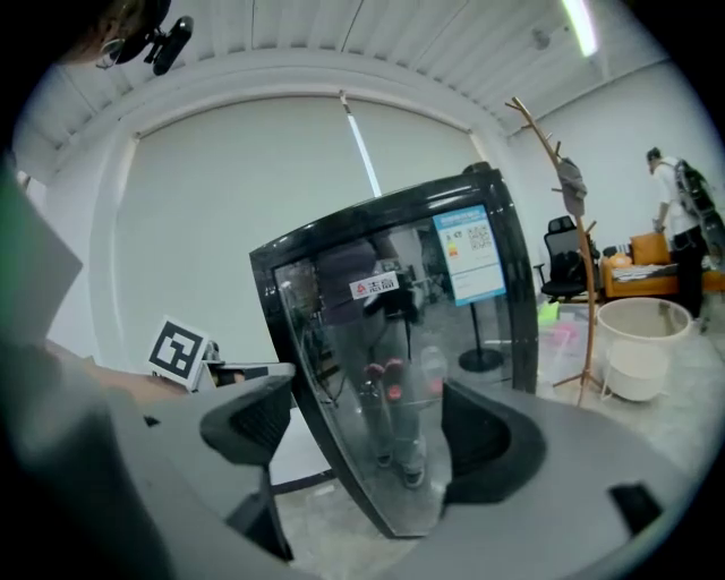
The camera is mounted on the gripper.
[request] Is the spot at pixel (418,231) more distant from the camera than 0.08 m?
1) Yes
2) No
[reply] 1)
[request] Estimate the true distance between the spot at pixel (440,365) and the spot at pixel (323,197).
1) 1.032 m
2) 0.539 m
[reply] 1)
[request] Determine the distance from the spot at pixel (410,373) to the spot at pixel (458,278).
1) 0.067 m
2) 0.119 m
3) 0.381 m
4) 0.213 m
[reply] 2)
[request] distance from camera to the spot at pixel (323,197)?
1) 1.587 m
2) 2.758 m
3) 4.795 m
4) 0.913 m
[reply] 4)
[request] Checking: how far is the spot at pixel (308,306) from my camera right now?
1) 0.231 m
2) 0.424 m
[reply] 1)
[request] For the spot at pixel (301,194) and the spot at pixel (410,373), which is farther from the camera?
1) the spot at pixel (301,194)
2) the spot at pixel (410,373)
[reply] 1)
[request] How far away does the spot at pixel (458,278) sit from the point where this was shot?
1) 0.259 m
2) 0.184 m
[reply] 2)
